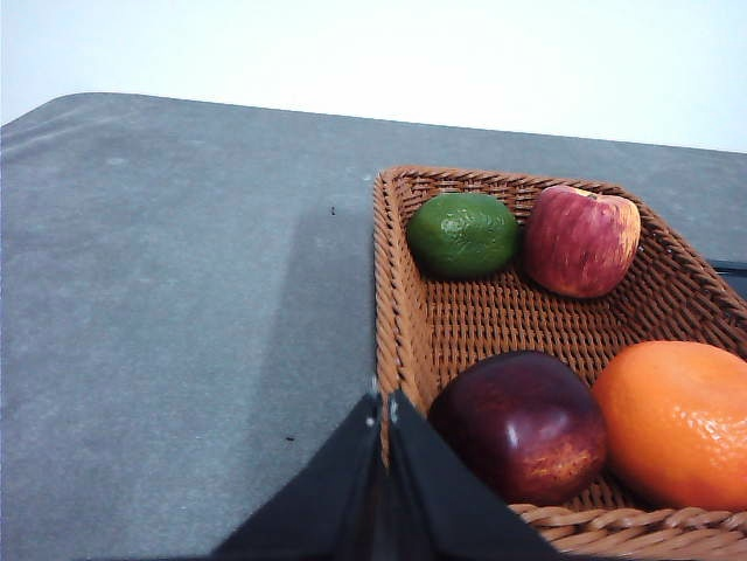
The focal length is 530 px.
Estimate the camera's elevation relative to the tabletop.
20.8 cm.
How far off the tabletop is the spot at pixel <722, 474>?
5.6 cm.
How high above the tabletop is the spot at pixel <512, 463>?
5.7 cm.
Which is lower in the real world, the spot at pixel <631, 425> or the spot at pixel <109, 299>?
The spot at pixel <109, 299>.
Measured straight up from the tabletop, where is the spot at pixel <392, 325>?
6.4 cm.
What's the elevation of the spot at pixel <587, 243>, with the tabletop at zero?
6.2 cm.
